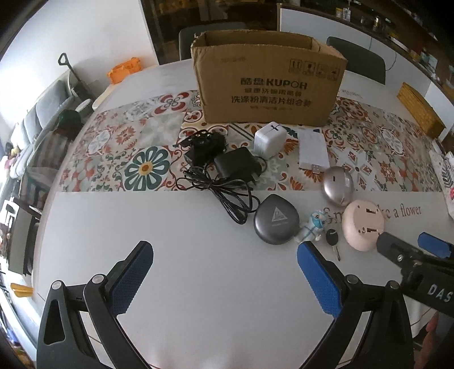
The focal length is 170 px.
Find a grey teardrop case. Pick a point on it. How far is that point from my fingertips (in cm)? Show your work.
Where the fingertips would meet: pixel (224, 238), depth ≈ 13.1 cm
Grey teardrop case: pixel (275, 223), depth ≈ 18.5 cm
Forward = object depth - fingertip depth = 18.5 - 13.1 = 5.4 cm
Right of the fingertips ≈ 5.6 cm
Down from the fingertips ≈ -0.1 cm
Total distance = √(forward² + right² + down²) = √(5.4² + 5.6² + (-0.1)²) = 7.8 cm
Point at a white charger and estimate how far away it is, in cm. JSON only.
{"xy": [269, 139], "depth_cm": 22.2}
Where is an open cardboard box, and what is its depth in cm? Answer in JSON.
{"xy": [269, 82], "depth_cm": 21.5}
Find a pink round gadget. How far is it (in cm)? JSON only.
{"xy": [362, 224], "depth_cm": 16.5}
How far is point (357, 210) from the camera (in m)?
0.174
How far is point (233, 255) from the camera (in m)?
0.199
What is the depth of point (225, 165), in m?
0.227
